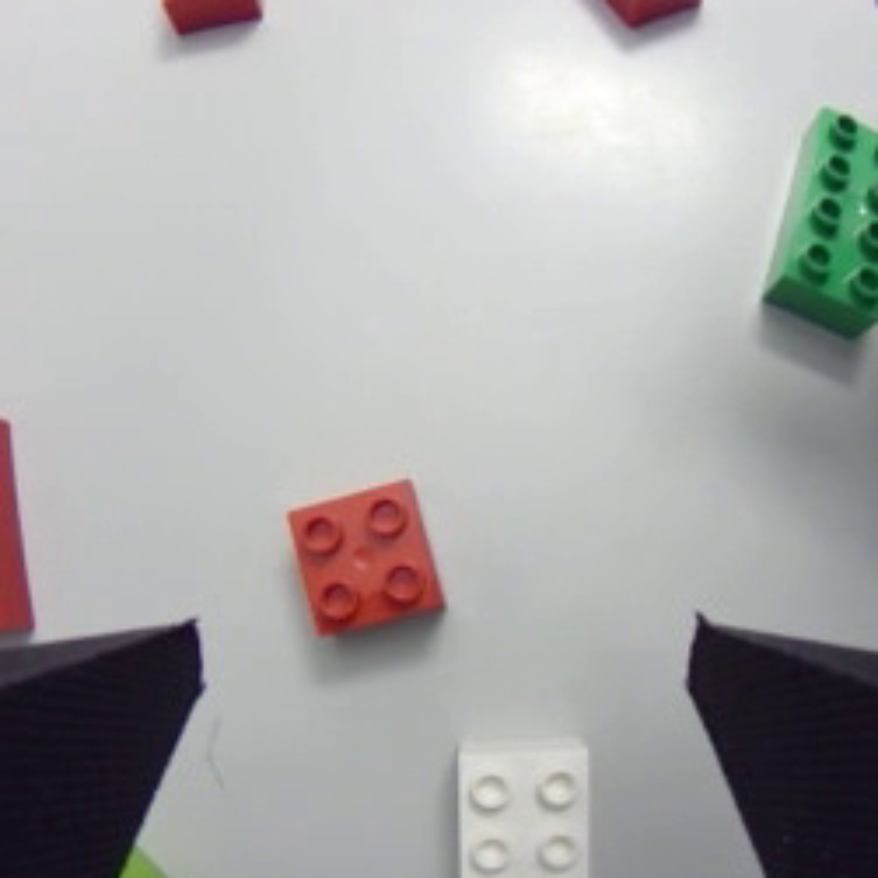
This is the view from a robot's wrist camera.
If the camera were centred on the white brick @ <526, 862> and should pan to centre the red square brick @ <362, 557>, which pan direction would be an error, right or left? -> Right.
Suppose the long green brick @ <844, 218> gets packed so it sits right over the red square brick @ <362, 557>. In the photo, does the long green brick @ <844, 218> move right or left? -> Left.
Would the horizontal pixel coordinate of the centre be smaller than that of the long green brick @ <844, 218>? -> Yes.
